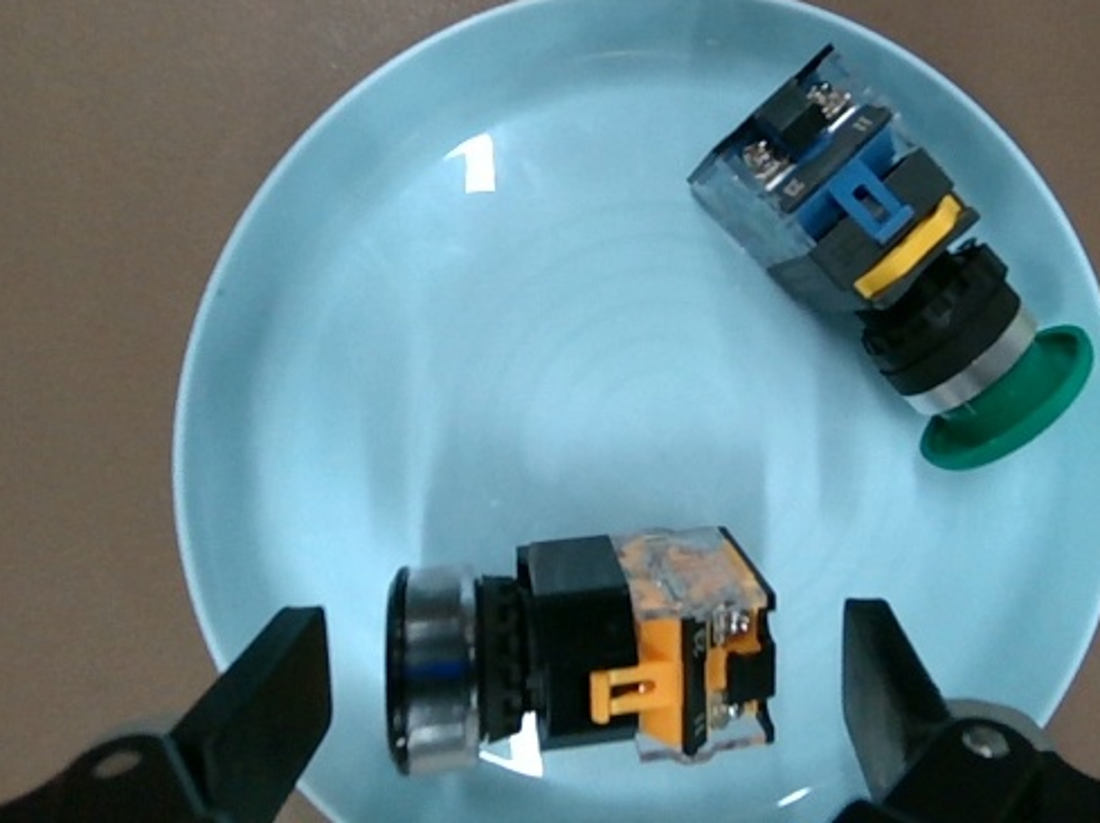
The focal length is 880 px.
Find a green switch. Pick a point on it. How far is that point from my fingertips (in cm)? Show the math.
Where the fingertips would meet: at (591, 622), depth ≈ 16.4 cm
Green switch: at (887, 270), depth ≈ 15.0 cm
Ahead = object depth − fingertip depth = 15.0 − 16.4 = -1.4 cm
Right of the fingertips ≈ 5.2 cm
Down from the fingertips ≈ -6.6 cm
Distance = √(ahead² + right² + down²) = √((-1.4)² + 5.2² + (-6.6)²) = 8.5 cm
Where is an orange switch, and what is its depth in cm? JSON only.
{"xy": [597, 641], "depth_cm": 14.9}
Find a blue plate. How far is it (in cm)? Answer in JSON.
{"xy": [484, 351], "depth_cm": 18.2}
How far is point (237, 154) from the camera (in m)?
0.181
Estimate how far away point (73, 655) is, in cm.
17.8
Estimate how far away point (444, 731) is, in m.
0.142
